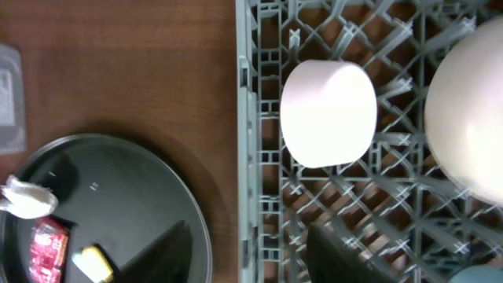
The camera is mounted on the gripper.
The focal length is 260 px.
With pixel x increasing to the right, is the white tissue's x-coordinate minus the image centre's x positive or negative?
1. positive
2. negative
2.
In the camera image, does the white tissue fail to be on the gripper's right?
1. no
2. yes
2.
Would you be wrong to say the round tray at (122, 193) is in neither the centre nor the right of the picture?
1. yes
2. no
2.
